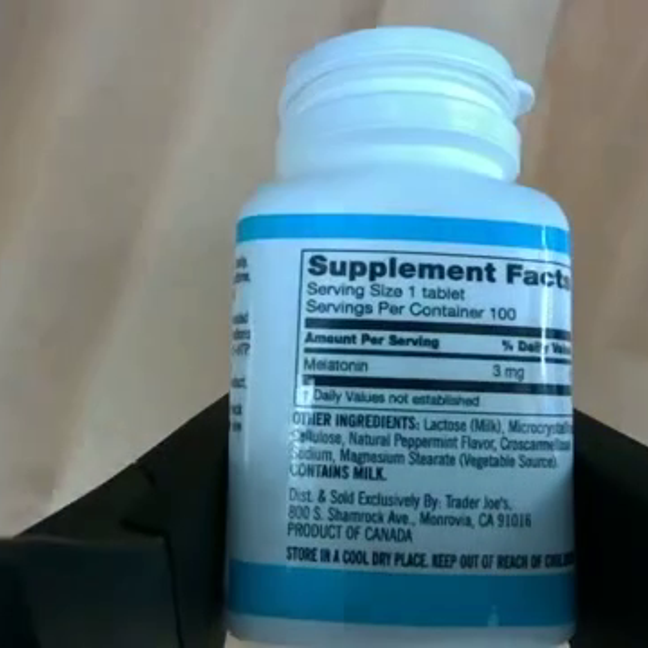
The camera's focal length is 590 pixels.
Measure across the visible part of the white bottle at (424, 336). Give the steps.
Actual span ≈ 4.3 cm
Edges: (233, 336), (569, 336)
Span in pixels = 569 − 233 = 336 px
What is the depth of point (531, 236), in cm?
7.2
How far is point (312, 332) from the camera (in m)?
0.071
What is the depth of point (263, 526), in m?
0.069
